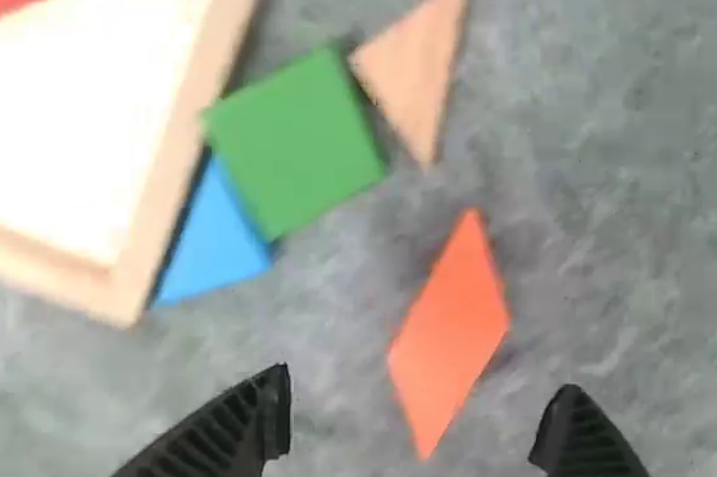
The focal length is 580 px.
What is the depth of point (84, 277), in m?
0.155
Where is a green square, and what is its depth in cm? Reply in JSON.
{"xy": [294, 139], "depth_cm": 14.4}
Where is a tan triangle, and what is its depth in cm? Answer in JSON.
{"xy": [417, 66], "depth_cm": 14.1}
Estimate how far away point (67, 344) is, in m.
0.170
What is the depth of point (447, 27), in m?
0.138
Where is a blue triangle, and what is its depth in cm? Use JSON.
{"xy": [208, 245], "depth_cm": 15.2}
